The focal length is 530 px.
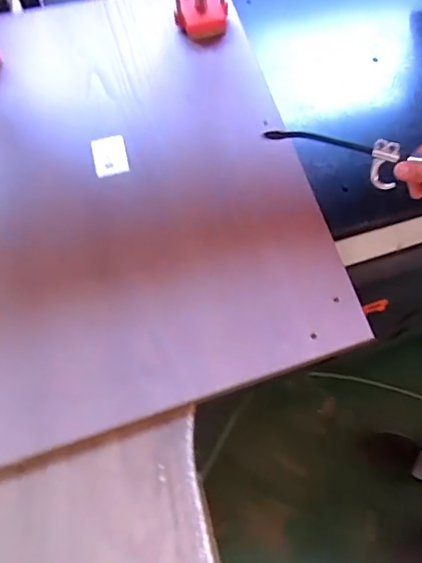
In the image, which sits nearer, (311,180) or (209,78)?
(311,180)

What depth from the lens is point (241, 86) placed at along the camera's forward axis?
2.597 feet

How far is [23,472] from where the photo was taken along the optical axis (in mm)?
606

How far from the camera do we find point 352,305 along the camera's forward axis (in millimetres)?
618

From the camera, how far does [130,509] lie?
0.579 m

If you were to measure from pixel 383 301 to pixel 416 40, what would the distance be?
46.5 centimetres

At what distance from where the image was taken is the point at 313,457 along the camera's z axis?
53.07 inches

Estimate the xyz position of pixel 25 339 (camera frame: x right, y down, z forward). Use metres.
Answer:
(-0.190, 0.055, 0.649)

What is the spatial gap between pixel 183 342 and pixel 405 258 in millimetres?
416

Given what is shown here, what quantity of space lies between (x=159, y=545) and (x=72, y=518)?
0.299ft

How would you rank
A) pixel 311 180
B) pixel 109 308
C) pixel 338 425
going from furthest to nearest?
pixel 338 425 > pixel 311 180 > pixel 109 308

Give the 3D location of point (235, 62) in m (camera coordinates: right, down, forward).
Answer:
(0.043, -0.355, 0.828)

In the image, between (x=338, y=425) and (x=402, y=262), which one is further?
(x=338, y=425)

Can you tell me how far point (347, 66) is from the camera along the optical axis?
114.4 centimetres

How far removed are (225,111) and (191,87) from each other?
67mm

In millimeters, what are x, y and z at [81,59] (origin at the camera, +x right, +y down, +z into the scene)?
(-186, -339, 822)

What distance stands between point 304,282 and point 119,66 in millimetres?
445

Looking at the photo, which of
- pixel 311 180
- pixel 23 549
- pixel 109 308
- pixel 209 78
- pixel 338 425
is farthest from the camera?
pixel 338 425

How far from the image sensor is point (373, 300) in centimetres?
90.6

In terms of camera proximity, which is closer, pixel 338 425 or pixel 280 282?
pixel 280 282

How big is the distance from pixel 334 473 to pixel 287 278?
2.832ft

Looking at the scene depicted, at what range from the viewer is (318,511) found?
4.290 feet

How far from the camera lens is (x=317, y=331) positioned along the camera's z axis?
605mm
